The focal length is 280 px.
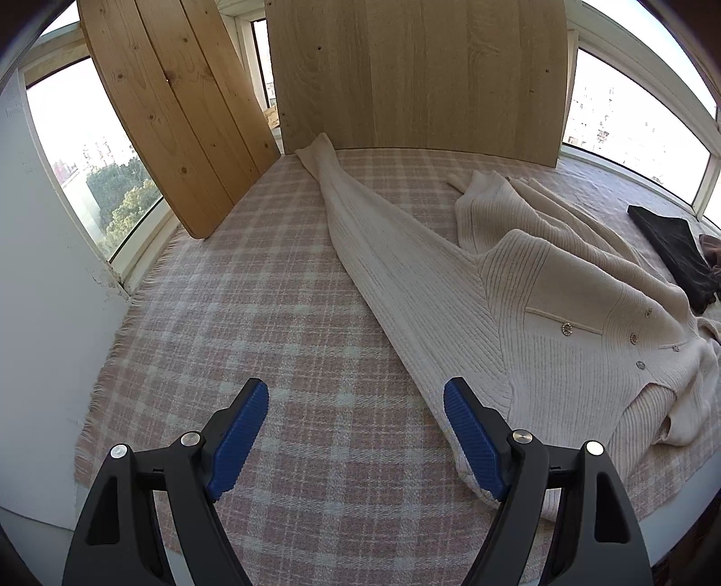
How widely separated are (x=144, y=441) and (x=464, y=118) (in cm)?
61.3

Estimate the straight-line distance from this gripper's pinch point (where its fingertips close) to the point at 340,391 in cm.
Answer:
6.4

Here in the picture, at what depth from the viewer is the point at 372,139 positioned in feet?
1.431

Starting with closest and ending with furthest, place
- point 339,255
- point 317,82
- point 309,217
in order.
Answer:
point 339,255 → point 309,217 → point 317,82

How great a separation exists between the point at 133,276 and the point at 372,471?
349 millimetres

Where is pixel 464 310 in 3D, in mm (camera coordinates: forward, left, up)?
(211, -87, -7)

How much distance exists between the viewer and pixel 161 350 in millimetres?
220

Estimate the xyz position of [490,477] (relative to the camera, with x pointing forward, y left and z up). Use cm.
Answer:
(6.3, -3.9, -5.1)

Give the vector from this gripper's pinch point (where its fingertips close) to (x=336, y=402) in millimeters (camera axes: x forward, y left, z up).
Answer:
(53, 13, -34)

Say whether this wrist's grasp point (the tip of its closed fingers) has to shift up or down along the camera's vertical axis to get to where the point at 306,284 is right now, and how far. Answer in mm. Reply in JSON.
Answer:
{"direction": "up", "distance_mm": 51}

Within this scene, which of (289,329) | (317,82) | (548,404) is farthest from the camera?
(317,82)

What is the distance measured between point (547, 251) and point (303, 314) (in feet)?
0.703

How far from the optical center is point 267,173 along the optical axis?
0.418 metres

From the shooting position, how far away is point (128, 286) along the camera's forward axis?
0.868 feet

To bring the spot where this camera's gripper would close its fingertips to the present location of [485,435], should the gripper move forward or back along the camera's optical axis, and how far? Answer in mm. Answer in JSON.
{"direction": "back", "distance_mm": 57}

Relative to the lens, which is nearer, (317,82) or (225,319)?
(225,319)

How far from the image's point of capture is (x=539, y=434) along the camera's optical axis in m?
0.140

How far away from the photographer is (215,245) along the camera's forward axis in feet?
1.006

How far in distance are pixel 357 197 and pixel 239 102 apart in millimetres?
267

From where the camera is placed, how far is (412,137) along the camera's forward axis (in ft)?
1.395

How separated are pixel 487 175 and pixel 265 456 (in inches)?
16.17

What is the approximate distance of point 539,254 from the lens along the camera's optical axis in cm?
19.4

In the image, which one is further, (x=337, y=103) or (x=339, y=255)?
(x=337, y=103)

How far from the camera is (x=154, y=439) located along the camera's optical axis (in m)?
0.166

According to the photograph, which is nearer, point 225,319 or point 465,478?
point 465,478

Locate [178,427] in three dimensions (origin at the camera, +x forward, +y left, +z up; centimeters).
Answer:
(17.4, 14.1, -9.9)

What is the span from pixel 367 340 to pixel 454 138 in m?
0.416
